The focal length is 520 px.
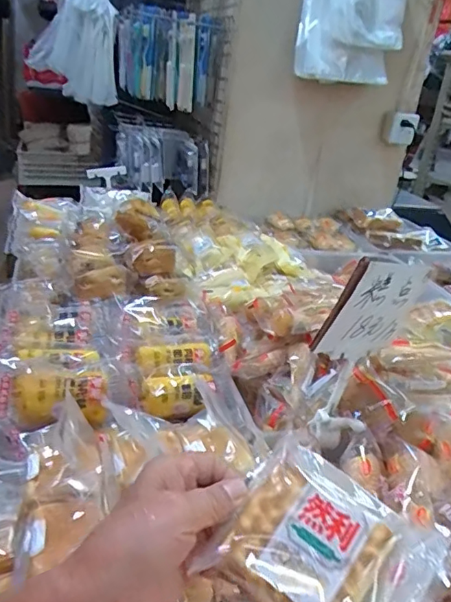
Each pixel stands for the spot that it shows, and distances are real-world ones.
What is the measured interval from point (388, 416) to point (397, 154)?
77.2cm

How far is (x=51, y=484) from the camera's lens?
1.450ft

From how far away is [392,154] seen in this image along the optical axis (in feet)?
3.828

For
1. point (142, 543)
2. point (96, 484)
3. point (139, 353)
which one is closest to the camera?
point (142, 543)

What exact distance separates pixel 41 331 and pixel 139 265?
188 millimetres

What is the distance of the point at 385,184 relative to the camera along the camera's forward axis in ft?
4.028

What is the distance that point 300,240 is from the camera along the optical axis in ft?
3.732

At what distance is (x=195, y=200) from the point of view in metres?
1.172

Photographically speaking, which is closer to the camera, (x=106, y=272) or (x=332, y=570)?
(x=332, y=570)

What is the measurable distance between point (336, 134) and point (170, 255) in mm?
533

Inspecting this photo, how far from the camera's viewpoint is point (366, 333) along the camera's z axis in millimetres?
573

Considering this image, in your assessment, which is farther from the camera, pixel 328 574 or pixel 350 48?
pixel 350 48

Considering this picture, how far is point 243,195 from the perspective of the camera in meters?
1.213

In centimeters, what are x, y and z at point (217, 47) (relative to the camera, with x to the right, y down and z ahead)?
(-1.5, -46.4, 92.0)

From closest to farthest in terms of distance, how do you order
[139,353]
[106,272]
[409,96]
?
[139,353] < [106,272] < [409,96]

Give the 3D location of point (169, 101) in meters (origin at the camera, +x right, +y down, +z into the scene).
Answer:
(-0.109, -0.391, 0.994)

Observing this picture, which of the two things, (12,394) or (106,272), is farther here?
(106,272)

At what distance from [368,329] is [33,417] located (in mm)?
364

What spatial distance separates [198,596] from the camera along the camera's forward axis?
16.91 inches

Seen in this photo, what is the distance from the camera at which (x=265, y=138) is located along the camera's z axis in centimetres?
112.0

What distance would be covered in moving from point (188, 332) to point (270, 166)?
0.614 meters

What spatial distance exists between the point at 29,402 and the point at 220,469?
282 millimetres

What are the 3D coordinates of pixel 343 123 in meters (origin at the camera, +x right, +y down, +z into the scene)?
(0.251, -0.377, 1.075)
